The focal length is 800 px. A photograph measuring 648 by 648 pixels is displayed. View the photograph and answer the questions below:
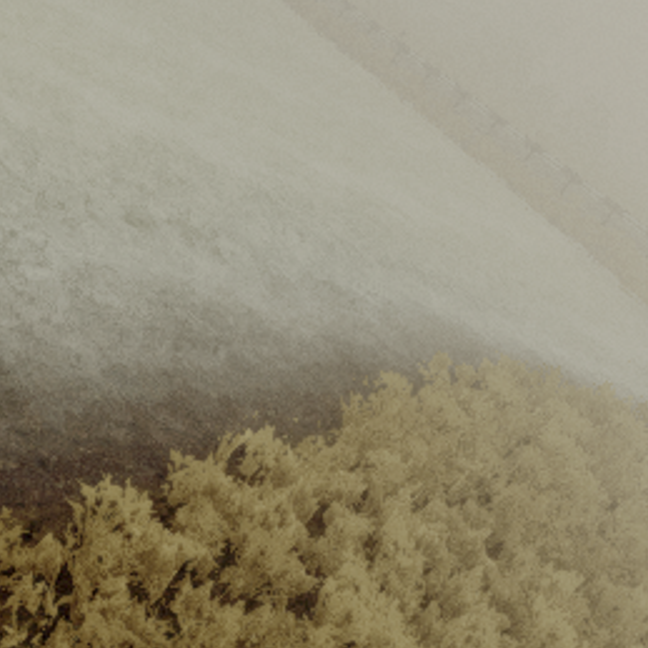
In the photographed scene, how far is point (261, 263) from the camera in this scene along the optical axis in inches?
430

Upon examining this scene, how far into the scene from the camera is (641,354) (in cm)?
1831

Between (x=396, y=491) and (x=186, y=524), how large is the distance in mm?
2491

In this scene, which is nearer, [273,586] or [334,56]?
[273,586]

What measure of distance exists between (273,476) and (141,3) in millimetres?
17586

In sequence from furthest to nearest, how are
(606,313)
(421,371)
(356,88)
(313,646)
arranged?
(356,88) → (606,313) → (421,371) → (313,646)

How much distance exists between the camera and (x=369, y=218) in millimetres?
15552

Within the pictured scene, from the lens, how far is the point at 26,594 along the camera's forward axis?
483 cm

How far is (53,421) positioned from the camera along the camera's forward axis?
6.25 meters

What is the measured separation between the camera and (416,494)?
7878 millimetres

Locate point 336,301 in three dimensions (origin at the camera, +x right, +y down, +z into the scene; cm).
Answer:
(18, -33, 1118)

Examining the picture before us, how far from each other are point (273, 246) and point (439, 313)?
10.1ft

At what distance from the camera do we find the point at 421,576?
7.09 m

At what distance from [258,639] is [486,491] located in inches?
166

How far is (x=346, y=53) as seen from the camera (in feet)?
103

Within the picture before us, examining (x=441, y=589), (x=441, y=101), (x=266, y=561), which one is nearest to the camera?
(x=266, y=561)

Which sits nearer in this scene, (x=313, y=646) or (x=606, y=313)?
(x=313, y=646)

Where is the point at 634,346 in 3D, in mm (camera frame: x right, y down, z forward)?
(7233, 497, 18548)

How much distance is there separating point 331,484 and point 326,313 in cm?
408

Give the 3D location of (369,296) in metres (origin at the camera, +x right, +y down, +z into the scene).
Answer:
(0.69, -0.43, 12.00)

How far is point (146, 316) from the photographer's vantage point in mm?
8248

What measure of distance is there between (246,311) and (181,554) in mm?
4390
